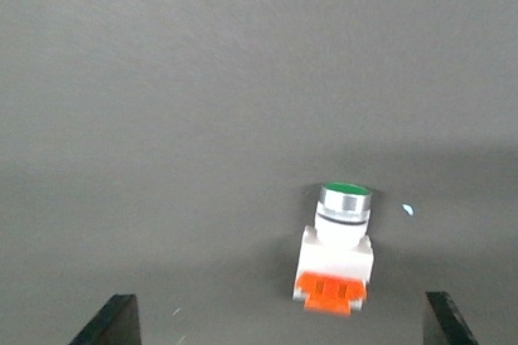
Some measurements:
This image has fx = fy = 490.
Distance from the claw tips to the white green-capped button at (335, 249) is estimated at 8.4 cm.
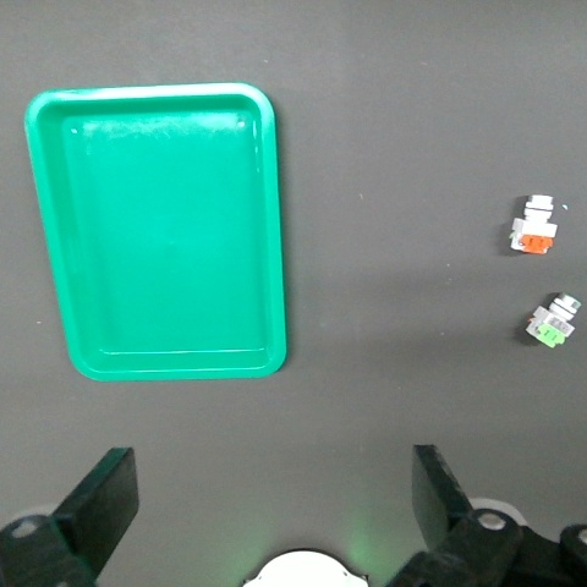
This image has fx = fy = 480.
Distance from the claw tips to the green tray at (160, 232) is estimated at 44.3 cm.
